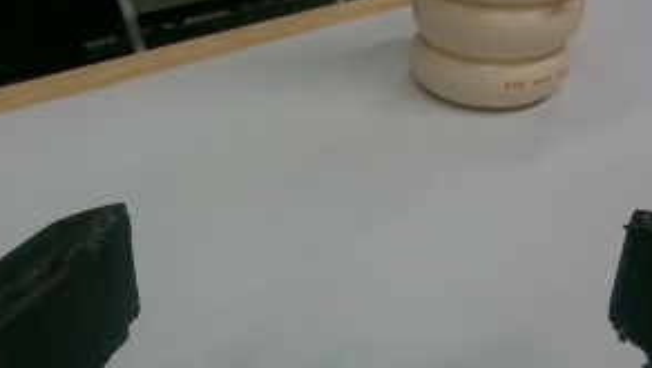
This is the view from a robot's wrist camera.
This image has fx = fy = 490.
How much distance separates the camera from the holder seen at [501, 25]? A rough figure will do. Approx. 269 millimetres.
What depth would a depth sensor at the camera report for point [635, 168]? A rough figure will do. Approx. 256 millimetres.
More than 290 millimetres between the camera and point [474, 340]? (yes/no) No.
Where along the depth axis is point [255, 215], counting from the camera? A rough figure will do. Approx. 242 millimetres.
